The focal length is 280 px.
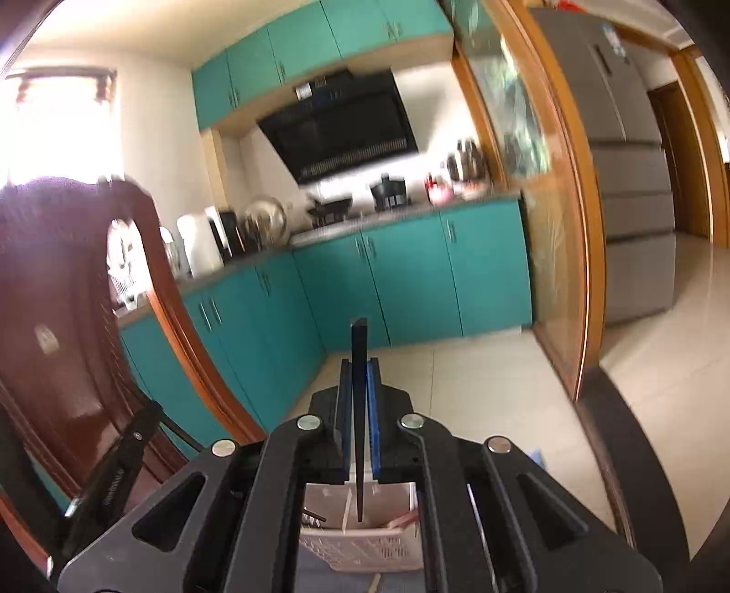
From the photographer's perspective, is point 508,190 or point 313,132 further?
point 313,132

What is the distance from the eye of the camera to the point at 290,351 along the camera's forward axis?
1377 mm

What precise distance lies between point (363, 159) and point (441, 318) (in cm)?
110.6

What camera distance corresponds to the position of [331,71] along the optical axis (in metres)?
1.292

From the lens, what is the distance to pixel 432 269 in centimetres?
139.2

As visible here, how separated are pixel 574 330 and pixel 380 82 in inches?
60.64

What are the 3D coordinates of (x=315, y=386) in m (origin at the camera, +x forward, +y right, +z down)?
(1.466, -0.248, 0.489)

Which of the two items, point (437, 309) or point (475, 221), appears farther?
point (437, 309)

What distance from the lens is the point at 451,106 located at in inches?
58.26

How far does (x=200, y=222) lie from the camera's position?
1001 millimetres

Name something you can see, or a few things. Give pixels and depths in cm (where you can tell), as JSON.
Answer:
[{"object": "grey fridge", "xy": [639, 183]}, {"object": "blue tablecloth", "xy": [320, 577]}, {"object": "dark chopstick", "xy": [359, 347], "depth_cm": 11.3}, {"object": "light chopstick", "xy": [375, 582]}]

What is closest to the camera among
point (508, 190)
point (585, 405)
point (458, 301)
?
point (585, 405)

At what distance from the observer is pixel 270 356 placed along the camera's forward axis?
1219mm

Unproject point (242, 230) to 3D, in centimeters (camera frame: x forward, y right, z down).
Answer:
(147.9, -68.4, -37.9)

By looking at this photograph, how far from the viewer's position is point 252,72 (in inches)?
50.26

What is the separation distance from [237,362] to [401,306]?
88.1 centimetres

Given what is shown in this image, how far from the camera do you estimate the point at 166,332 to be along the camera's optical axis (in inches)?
11.52

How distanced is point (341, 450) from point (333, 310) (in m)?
1.548
